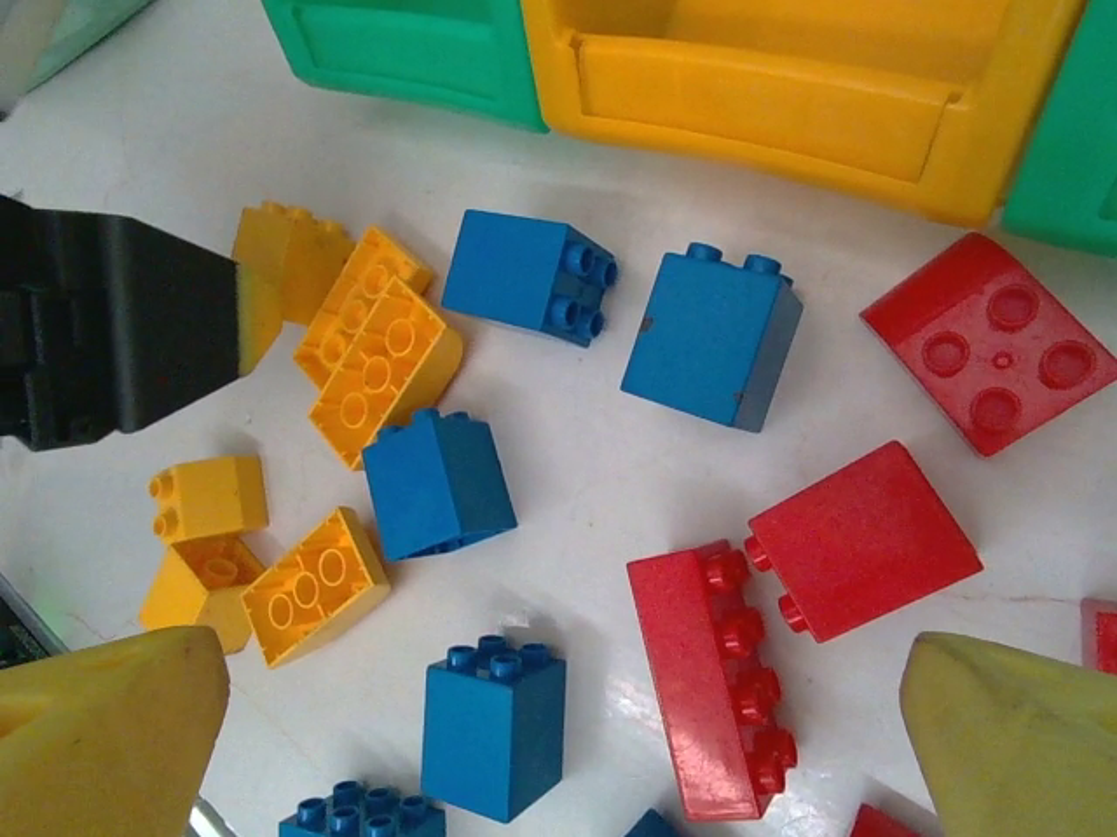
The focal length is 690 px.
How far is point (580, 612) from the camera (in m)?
0.217
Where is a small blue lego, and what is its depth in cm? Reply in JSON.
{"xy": [719, 323], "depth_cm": 17.0}
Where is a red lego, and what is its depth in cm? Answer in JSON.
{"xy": [990, 344], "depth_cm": 15.3}
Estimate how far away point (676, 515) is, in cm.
20.5
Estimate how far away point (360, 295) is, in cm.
26.5
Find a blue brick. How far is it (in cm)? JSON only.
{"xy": [533, 274], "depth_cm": 19.8}
